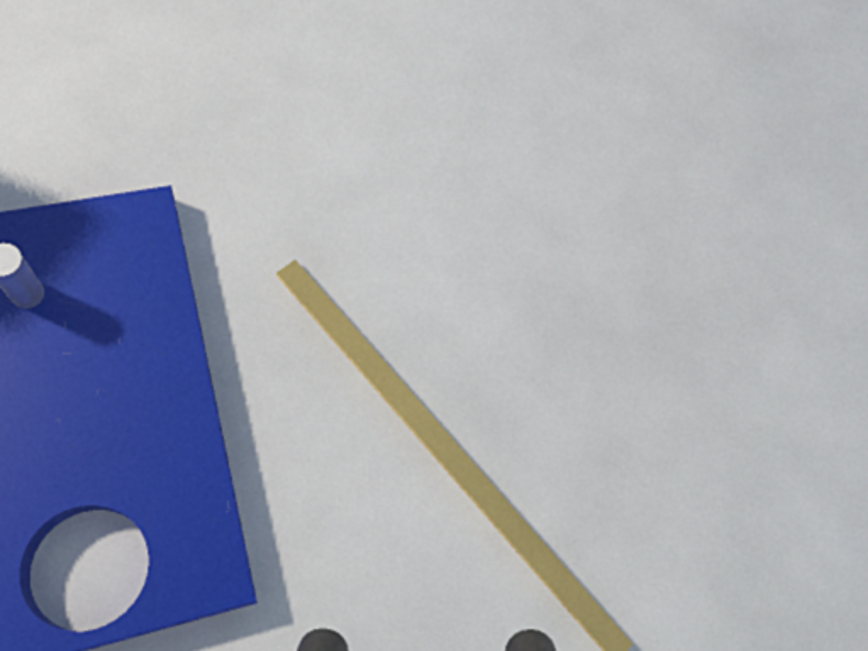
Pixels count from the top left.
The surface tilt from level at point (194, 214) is 0 degrees.
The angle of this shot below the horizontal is 67 degrees.
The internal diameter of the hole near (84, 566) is 3.8 cm.
